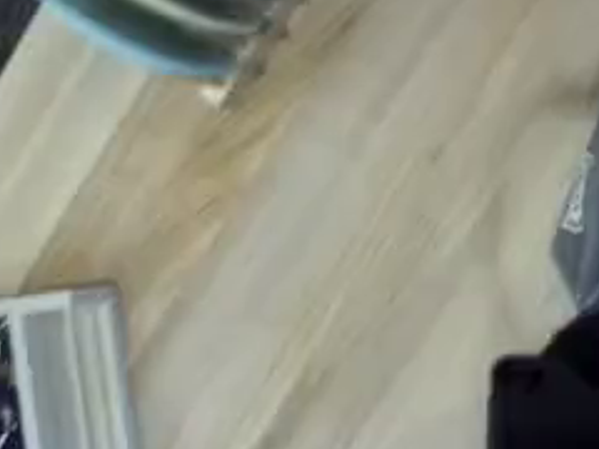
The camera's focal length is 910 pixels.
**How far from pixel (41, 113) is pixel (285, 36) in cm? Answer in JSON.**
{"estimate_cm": 17.0}

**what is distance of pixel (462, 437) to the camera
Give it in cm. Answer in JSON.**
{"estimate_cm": 49.0}

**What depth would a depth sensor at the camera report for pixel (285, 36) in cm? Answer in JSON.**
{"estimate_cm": 53.2}

